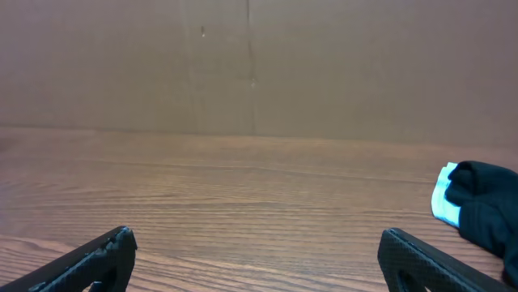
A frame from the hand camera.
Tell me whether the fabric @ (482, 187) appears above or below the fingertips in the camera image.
Above.
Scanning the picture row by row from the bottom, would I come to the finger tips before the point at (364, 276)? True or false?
False.
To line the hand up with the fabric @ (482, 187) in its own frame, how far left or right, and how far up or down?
33.1 cm right, 14.5 cm down.
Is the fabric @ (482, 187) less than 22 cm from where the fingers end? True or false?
False.
